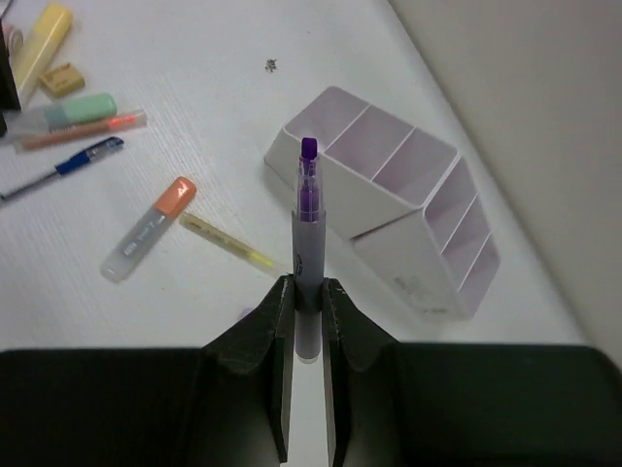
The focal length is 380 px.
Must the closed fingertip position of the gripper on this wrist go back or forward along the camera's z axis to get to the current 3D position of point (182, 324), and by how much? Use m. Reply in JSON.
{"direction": "forward", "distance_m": 0.215}

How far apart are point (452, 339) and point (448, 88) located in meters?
0.376

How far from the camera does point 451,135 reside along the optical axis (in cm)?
58.3

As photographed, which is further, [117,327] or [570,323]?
[570,323]

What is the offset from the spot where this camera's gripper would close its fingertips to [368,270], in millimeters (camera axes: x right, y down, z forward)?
(74, 26, 313)

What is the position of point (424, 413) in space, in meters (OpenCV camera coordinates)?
(0.009, 0.014, 0.030)

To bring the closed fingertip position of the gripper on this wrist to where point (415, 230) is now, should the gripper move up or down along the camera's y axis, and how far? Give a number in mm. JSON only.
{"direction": "up", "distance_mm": 22}

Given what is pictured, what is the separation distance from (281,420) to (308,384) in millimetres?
331

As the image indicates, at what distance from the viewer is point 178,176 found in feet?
1.310

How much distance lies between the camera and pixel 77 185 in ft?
1.177

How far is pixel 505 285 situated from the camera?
0.547 meters

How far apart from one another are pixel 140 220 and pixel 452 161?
0.311 metres

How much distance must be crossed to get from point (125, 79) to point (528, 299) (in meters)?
0.601

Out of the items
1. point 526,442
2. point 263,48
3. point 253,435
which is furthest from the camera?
point 263,48

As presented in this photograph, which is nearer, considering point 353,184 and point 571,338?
point 353,184

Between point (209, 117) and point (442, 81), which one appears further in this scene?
point (442, 81)

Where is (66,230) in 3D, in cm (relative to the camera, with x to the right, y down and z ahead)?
(-21.9, -0.2, 34.5)

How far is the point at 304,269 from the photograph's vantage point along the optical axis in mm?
130

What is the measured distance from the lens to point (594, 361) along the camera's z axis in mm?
33

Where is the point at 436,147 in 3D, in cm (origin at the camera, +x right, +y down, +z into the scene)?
(13.3, -8.7, 39.4)

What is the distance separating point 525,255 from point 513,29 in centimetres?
31.7

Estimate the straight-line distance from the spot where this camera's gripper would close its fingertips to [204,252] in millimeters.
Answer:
263

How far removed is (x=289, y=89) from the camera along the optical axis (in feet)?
1.591

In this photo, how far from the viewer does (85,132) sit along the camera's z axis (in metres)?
0.367

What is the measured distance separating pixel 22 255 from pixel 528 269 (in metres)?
0.631

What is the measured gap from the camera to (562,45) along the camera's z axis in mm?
448

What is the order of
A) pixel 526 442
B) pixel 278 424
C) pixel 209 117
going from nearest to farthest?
pixel 526 442 < pixel 278 424 < pixel 209 117
